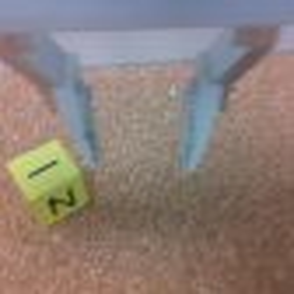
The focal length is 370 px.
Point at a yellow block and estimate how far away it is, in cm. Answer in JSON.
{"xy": [54, 183], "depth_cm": 21.8}
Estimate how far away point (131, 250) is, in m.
0.228
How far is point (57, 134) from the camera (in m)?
0.282
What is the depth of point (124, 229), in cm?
23.6
